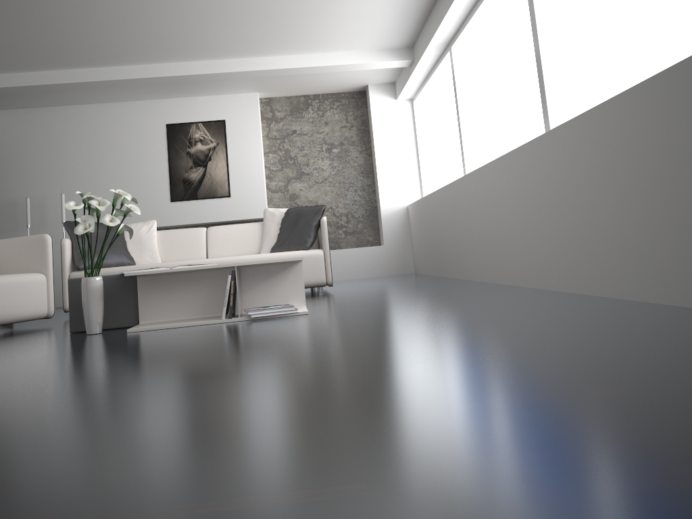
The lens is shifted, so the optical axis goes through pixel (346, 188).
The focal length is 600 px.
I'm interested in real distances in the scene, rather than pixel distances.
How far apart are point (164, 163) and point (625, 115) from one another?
612cm

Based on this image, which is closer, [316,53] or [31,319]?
[31,319]

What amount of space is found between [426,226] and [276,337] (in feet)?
14.5

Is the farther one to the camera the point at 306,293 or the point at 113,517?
the point at 306,293

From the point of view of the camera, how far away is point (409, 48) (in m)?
6.53

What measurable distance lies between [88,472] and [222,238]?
4801 mm

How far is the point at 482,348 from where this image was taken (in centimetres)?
171

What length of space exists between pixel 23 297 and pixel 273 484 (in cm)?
387

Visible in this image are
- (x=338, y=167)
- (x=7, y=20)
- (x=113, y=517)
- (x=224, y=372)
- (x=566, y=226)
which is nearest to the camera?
(x=113, y=517)

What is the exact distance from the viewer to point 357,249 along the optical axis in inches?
297

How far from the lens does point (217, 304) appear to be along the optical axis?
3.50 metres

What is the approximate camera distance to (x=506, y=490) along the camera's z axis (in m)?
0.72

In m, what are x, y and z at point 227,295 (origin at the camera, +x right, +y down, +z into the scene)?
(-0.65, 0.59, 3.24)

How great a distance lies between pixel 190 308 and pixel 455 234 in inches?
107

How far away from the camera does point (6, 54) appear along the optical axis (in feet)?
18.6

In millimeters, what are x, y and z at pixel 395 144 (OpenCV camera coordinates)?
(647, -562, 7754)

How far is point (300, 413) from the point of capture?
3.85ft

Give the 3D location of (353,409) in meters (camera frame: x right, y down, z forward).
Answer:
(0.02, 0.43, 1.17)

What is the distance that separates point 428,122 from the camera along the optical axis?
7819 mm

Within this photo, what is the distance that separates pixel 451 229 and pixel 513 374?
13.8ft

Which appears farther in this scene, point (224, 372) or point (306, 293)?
point (306, 293)

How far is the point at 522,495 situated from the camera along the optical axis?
70 cm

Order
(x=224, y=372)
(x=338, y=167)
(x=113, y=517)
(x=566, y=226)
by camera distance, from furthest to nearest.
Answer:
(x=338, y=167) → (x=566, y=226) → (x=224, y=372) → (x=113, y=517)
